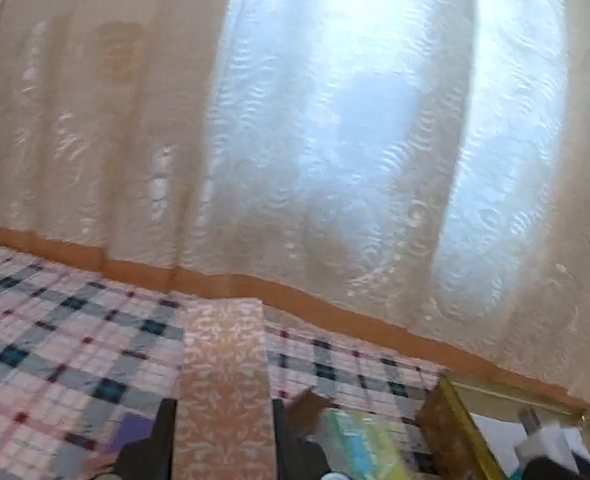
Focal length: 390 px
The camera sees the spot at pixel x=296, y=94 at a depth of 389 millimetres.
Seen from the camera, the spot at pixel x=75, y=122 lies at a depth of 354 millimetres.
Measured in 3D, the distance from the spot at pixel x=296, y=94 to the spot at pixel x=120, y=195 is 217 millimetres.
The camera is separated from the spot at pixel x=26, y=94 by 335 millimetres.
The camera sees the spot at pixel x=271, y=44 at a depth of 343 millimetres.
